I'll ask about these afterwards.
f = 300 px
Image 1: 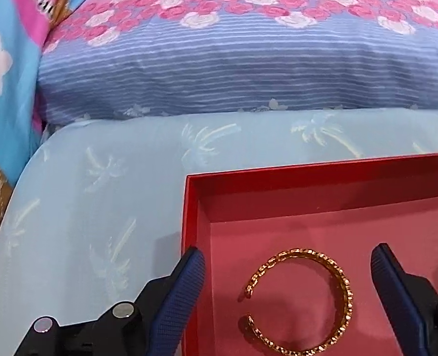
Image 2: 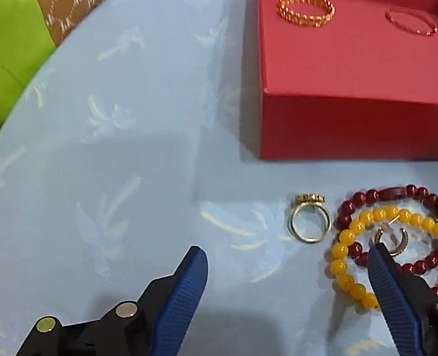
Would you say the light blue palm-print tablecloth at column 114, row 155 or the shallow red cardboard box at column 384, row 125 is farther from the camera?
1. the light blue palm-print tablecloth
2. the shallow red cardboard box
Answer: 1. the light blue palm-print tablecloth
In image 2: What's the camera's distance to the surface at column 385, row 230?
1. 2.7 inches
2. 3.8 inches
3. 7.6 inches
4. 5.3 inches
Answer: 4. 5.3 inches
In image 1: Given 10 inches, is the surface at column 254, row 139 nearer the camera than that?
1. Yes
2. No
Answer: 1. Yes
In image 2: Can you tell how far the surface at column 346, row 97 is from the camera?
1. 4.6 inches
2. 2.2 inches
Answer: 1. 4.6 inches
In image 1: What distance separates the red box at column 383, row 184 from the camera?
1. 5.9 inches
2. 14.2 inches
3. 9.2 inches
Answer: 1. 5.9 inches
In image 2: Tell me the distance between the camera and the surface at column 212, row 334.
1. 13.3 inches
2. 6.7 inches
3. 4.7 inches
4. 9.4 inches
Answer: 3. 4.7 inches
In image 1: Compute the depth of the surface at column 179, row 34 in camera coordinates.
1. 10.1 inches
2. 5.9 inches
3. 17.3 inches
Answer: 1. 10.1 inches
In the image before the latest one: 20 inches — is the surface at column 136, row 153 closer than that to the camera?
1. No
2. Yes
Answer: 2. Yes
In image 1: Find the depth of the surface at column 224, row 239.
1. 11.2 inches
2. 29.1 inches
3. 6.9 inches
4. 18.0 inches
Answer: 3. 6.9 inches
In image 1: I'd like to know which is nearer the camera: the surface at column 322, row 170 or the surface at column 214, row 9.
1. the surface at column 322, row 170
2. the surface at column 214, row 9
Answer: 1. the surface at column 322, row 170
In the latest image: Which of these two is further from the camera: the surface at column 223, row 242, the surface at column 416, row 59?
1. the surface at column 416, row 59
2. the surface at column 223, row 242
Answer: 1. the surface at column 416, row 59
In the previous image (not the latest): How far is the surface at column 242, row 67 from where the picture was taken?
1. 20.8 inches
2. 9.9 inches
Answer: 2. 9.9 inches
